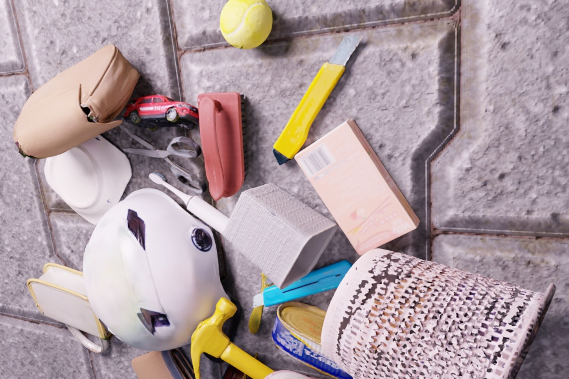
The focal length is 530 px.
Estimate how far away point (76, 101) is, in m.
0.742
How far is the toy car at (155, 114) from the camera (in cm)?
77.0
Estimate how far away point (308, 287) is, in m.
0.746
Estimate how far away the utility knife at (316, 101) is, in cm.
67.6
